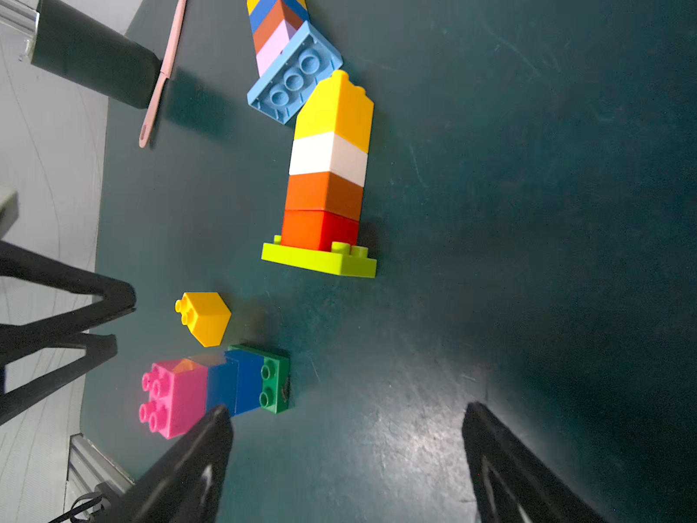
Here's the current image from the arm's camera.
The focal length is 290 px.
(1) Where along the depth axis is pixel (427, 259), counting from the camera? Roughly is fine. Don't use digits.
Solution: six inches
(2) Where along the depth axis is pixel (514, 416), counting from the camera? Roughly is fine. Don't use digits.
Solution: five inches
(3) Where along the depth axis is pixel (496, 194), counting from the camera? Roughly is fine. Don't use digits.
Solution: five inches
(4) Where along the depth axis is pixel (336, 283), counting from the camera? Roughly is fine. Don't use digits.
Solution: seven inches
